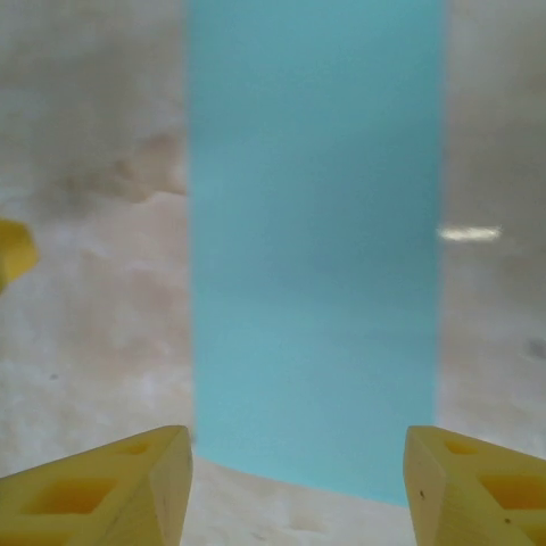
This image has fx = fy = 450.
What lateral correction lines the TCP up with the paper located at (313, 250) in centimetres? Close to 0.6 cm right.
Approach-axis distance from fingertips to the paper, please. Measure in centimetres. It's 7.5 cm.
In the camera on the hand, the paper is how much up or down from the gripper center line in centimetres? 1.3 cm up relative to the gripper axis.
